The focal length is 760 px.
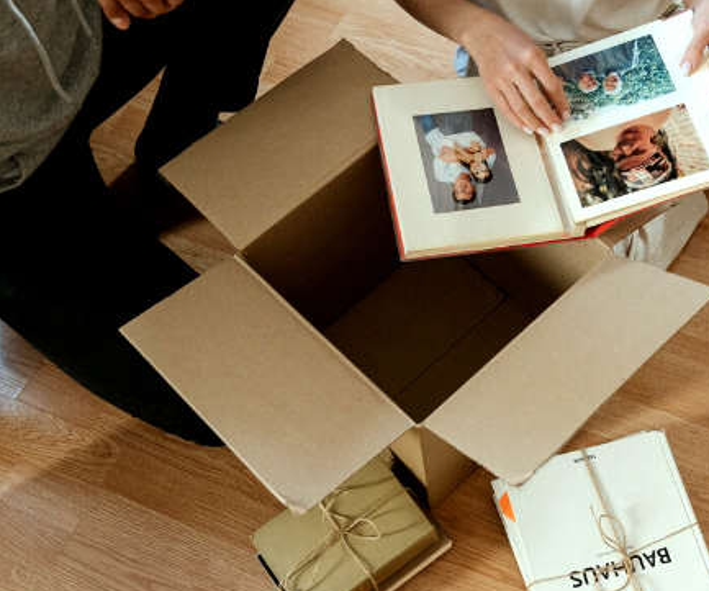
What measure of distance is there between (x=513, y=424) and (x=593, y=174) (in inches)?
10.3

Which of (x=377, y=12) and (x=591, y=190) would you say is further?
(x=377, y=12)

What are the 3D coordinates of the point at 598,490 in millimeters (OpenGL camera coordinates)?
(291, -232, -907)

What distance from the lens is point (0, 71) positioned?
0.72 meters

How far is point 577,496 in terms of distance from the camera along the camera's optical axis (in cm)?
91

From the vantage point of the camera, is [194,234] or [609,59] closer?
[609,59]

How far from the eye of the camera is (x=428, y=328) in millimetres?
969

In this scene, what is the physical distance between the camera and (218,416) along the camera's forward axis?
0.62 metres

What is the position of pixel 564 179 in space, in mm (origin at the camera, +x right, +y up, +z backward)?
(200, 111, -719)

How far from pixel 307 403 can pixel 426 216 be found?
219 mm

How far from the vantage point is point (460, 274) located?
990 mm

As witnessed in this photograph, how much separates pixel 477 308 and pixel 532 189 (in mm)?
276

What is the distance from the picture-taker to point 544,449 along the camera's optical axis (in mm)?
575

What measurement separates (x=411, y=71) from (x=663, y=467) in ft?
2.40

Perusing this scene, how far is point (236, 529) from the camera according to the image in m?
1.00

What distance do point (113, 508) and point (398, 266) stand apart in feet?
1.62

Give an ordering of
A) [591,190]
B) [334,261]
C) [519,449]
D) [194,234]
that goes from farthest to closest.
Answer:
[194,234] > [334,261] > [591,190] > [519,449]

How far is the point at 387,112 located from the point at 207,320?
0.89ft

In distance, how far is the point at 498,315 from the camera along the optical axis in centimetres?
97

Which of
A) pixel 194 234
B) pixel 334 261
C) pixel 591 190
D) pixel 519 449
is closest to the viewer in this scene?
pixel 519 449

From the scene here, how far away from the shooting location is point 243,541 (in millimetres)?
988

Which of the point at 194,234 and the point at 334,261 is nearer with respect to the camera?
the point at 334,261

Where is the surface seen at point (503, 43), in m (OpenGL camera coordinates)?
(0.15, 0.26, -0.77)
